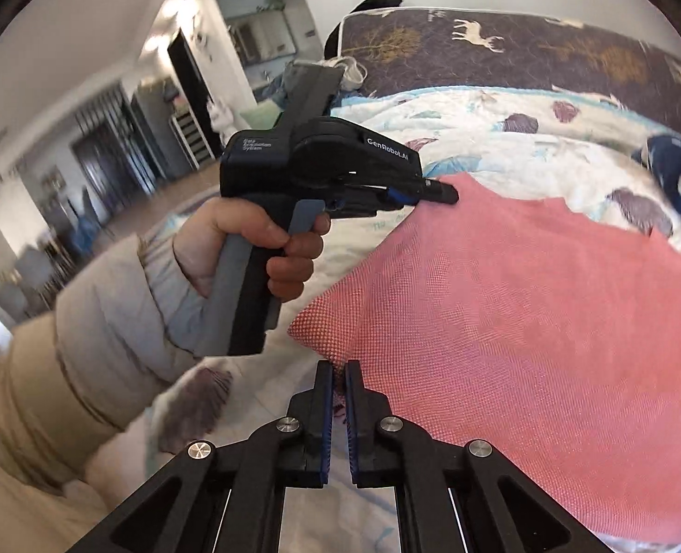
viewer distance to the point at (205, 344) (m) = 0.14
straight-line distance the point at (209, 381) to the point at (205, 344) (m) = 0.09
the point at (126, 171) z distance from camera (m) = 3.44
